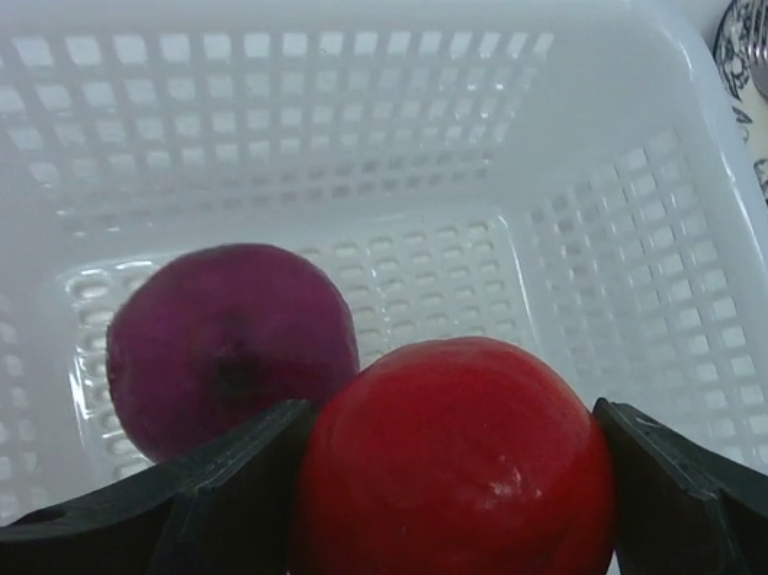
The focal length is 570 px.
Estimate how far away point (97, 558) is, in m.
0.061
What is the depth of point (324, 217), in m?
0.233
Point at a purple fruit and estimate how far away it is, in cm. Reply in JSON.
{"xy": [233, 344], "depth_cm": 15.2}
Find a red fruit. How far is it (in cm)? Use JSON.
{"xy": [455, 494], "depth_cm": 9.5}
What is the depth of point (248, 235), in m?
0.226
